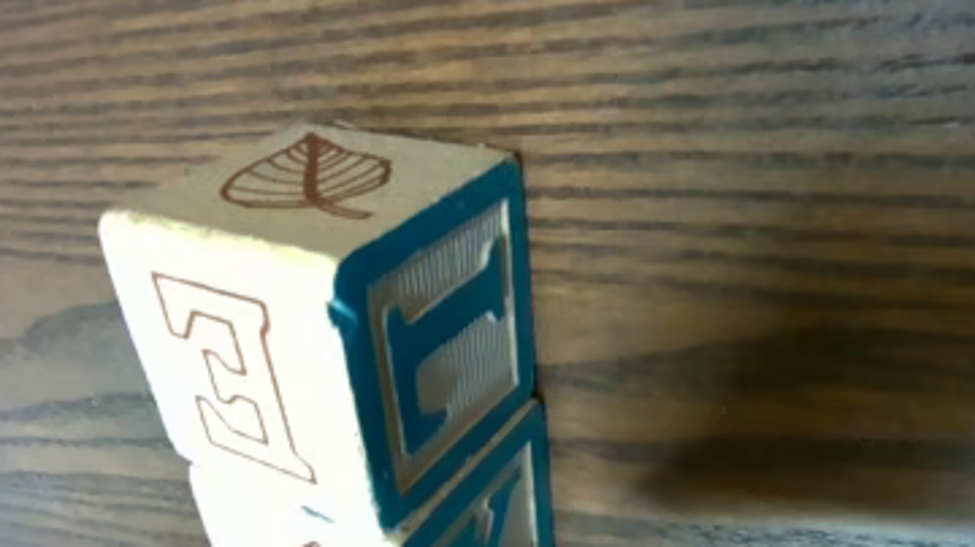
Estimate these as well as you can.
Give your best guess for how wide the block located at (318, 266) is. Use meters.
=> 0.042
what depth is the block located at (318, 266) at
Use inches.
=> 2.9
